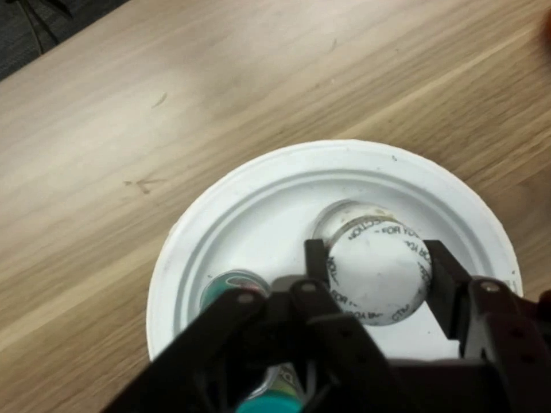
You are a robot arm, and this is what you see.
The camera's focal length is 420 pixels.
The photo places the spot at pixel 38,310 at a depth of 26.2 cm.
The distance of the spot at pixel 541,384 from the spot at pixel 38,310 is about 26.9 cm.
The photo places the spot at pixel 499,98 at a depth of 24.3 cm.
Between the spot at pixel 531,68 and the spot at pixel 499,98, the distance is 2.5 cm.
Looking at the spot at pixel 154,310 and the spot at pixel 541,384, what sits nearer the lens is the spot at pixel 541,384.
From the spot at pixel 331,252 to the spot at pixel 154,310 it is 13.3 cm.
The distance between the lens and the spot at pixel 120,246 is 25.7 cm.
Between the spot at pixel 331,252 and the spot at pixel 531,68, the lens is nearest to the spot at pixel 331,252.
